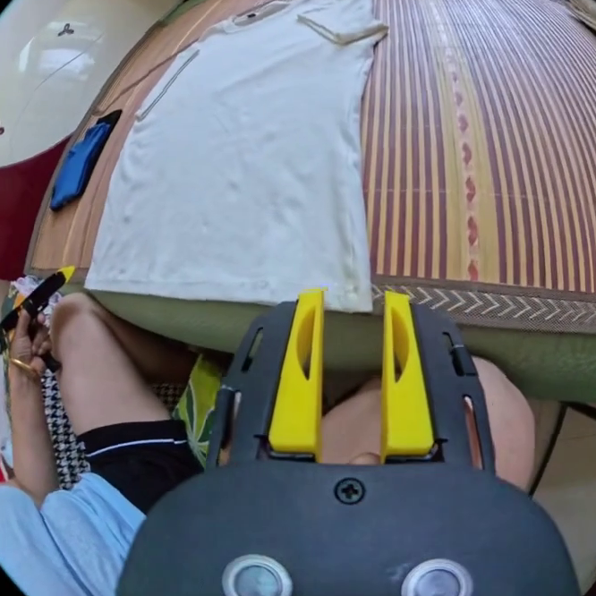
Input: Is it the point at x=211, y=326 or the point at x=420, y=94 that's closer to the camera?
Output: the point at x=420, y=94
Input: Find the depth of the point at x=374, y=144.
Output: approximately 30.5 centimetres
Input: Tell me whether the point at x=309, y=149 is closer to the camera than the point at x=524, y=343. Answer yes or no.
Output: no
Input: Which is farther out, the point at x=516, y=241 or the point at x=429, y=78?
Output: the point at x=429, y=78
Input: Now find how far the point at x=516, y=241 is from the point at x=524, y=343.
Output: approximately 12.2 centimetres
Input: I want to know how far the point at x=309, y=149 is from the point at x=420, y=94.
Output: approximately 19.9 centimetres
